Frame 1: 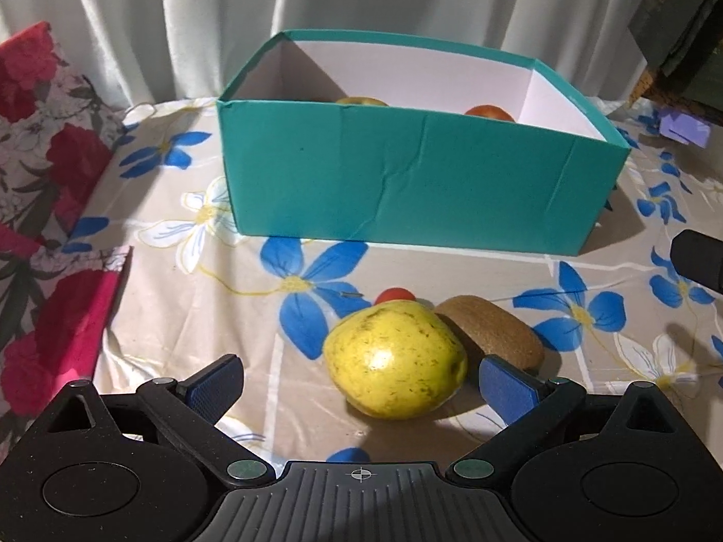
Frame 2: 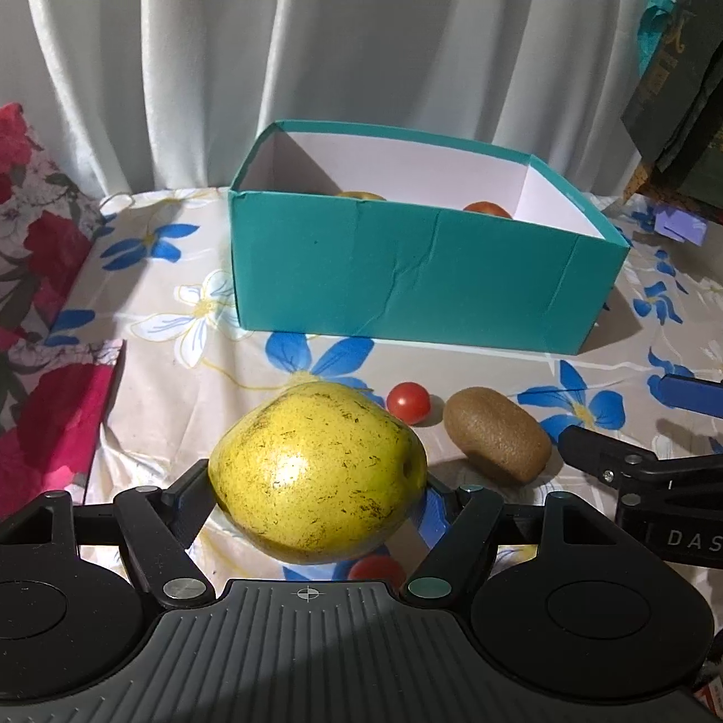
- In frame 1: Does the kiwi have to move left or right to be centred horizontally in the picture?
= left
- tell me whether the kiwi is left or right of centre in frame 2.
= right
